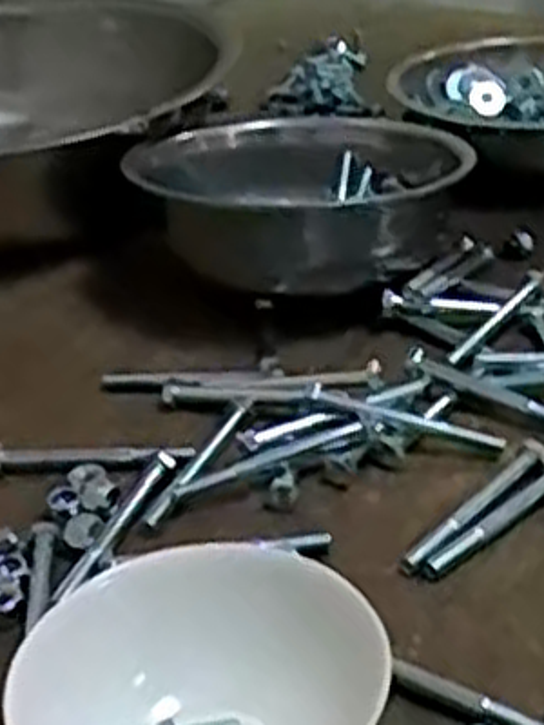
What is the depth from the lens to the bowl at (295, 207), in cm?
81.8
